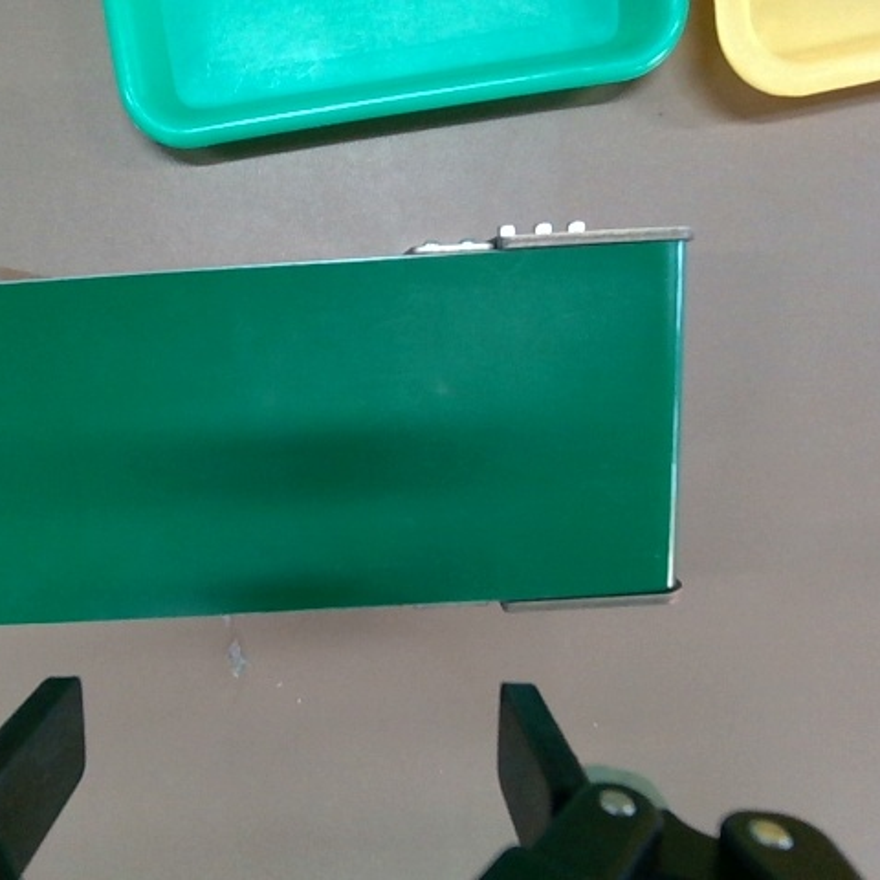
Horizontal move in the image needed to bring the green tray at column 398, row 429 to the yellow tray at column 792, row 46: right.
The vertical direction in the picture that takes the green tray at column 398, row 429 to the yellow tray at column 792, row 46 is up.
